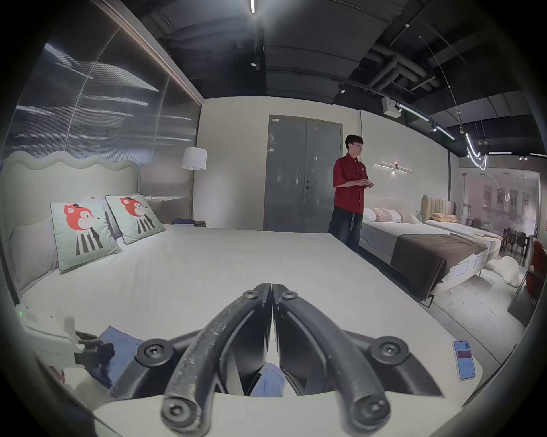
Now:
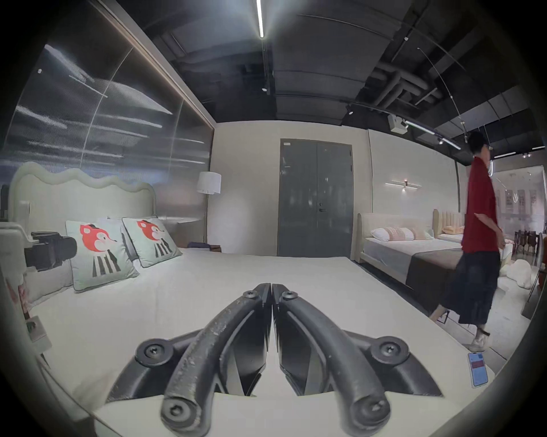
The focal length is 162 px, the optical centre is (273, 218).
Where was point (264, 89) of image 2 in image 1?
[253, 64]
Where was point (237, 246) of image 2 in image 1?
[222, 222]
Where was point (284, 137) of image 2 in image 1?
[273, 113]
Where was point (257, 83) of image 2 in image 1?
[247, 58]
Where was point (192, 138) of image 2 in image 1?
[178, 115]
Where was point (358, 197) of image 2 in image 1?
hidden
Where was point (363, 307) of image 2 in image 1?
[343, 282]
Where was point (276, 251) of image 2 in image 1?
[262, 228]
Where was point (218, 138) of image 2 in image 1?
[206, 115]
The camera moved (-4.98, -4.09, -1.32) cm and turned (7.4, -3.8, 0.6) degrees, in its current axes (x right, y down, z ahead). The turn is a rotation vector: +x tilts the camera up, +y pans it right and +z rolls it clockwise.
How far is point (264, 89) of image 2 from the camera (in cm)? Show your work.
In image 1: (253, 64)
Lens distortion: too large to triangulate
Depth ≈ 170.5 cm
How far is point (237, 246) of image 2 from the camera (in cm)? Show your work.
In image 1: (222, 222)
Lens distortion: small
Corrected for the turn = (222, 222) rotated by (-7.4, 3.8, -0.6) degrees = (233, 243)
Shift in x = 233 - 237 = -4 px, too small to triangulate
Depth ≈ 297.2 cm
